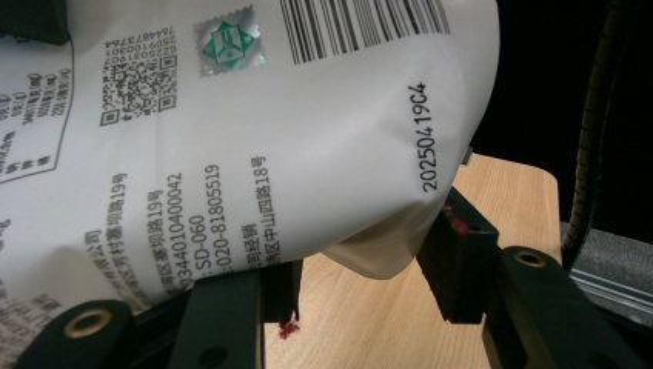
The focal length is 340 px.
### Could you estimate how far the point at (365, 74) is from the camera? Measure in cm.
It's roughly 6.0 centimetres from the lens.

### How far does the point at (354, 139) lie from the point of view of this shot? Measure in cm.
About 5.7 centimetres.

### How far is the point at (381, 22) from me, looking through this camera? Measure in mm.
Maybe 62 millimetres.

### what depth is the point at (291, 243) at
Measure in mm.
Somewhere near 58 millimetres.

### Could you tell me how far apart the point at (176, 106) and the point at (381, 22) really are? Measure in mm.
I get 41 millimetres.

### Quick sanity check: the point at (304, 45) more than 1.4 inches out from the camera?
yes

